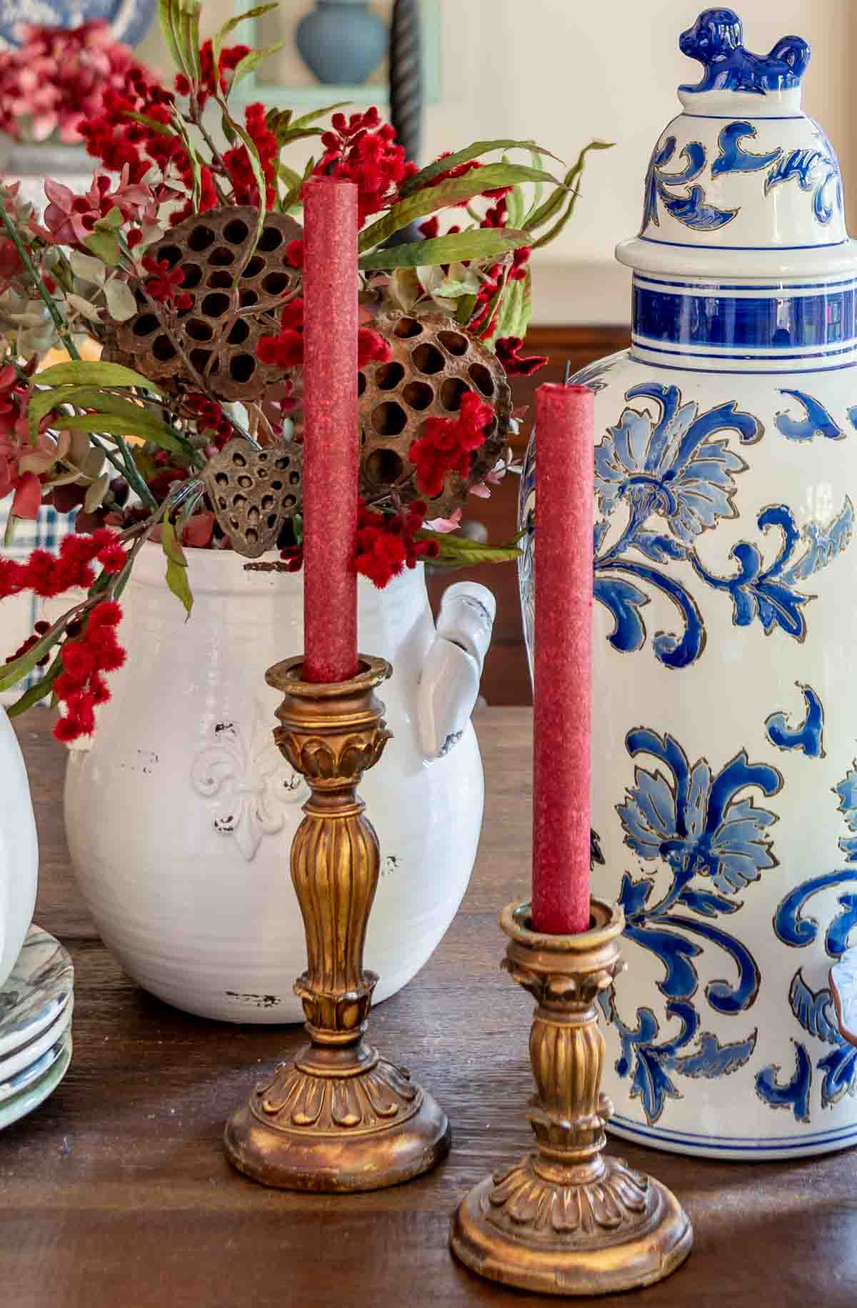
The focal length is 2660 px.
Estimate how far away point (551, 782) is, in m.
1.083
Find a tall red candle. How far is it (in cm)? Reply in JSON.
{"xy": [564, 657], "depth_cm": 107.7}
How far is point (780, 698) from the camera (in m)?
1.193
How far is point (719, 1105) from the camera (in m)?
1.236
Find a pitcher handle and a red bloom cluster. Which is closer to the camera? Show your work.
Pitcher handle: at (454, 666), depth ≈ 130.1 cm
Red bloom cluster: at (88, 671), depth ≈ 117.1 cm
Compare the depths: 117.1 < 130.1
Closer to the camera: red bloom cluster
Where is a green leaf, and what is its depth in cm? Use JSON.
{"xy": [446, 198], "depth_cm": 124.6}
